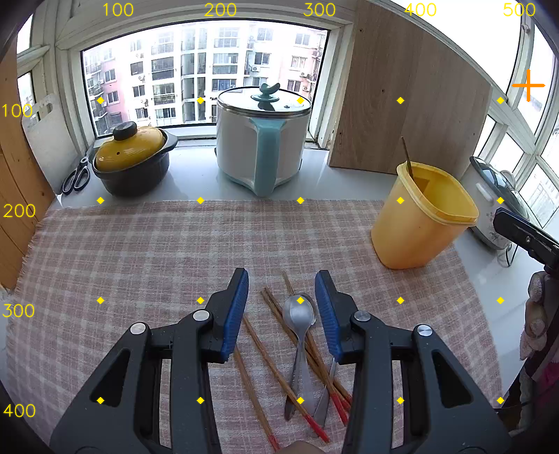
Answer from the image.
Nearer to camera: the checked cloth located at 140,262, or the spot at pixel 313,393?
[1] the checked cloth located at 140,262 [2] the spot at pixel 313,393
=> [2] the spot at pixel 313,393
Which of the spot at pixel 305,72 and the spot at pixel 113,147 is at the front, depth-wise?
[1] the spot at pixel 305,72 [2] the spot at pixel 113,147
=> [2] the spot at pixel 113,147
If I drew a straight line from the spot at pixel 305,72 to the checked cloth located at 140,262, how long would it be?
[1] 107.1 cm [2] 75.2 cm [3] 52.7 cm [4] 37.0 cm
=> [3] 52.7 cm
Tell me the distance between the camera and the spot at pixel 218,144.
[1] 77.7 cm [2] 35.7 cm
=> [2] 35.7 cm
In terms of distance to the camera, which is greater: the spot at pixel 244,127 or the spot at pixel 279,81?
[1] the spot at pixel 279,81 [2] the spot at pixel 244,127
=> [1] the spot at pixel 279,81
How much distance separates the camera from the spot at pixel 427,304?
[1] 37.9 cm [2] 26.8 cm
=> [2] 26.8 cm
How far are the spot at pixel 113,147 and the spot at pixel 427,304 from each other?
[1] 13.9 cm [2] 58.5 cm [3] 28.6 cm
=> [2] 58.5 cm
